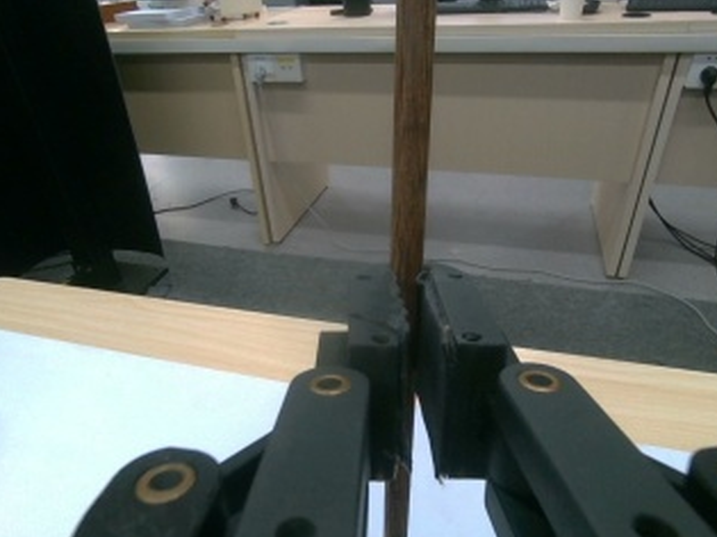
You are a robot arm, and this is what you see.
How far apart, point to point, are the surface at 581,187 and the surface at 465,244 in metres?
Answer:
0.73
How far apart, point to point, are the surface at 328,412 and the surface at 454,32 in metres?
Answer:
1.44
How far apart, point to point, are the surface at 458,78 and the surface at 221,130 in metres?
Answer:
0.82
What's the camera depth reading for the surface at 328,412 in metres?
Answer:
0.06
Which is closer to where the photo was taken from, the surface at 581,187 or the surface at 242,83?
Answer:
surface at 242,83
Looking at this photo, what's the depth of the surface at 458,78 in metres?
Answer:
1.39
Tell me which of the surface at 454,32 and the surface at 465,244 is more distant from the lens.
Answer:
surface at 465,244
